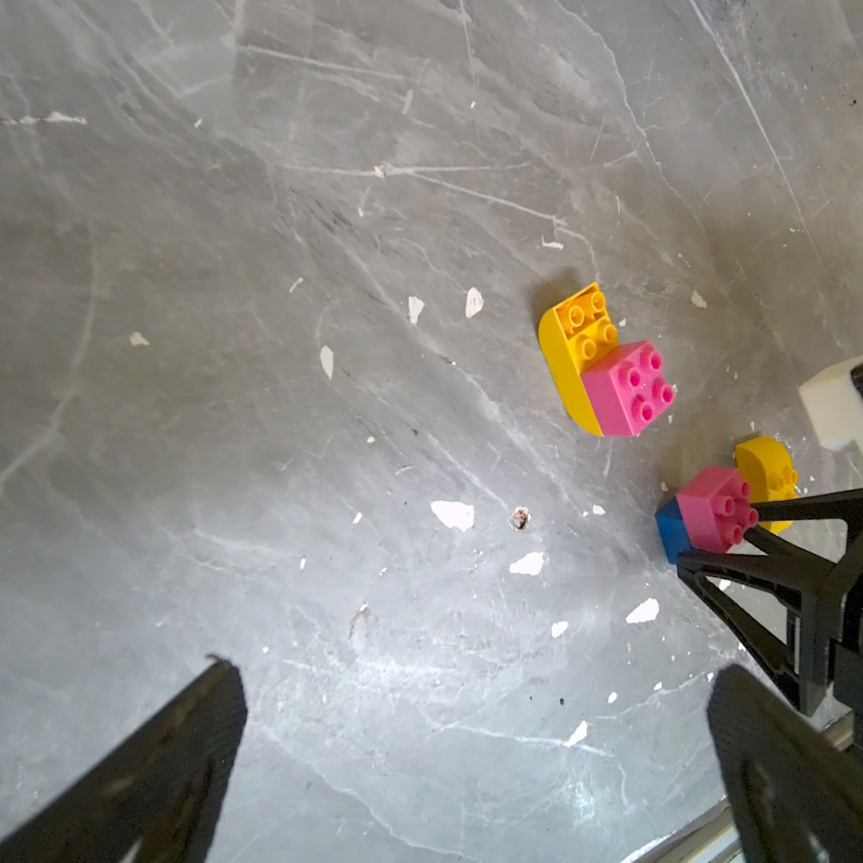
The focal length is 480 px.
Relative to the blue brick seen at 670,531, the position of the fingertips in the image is lower.
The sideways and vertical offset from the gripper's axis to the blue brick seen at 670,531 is 4.5 in right and 3.6 in down.
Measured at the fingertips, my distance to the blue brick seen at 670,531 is 8.5 in.
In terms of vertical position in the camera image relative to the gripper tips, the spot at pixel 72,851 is further down.
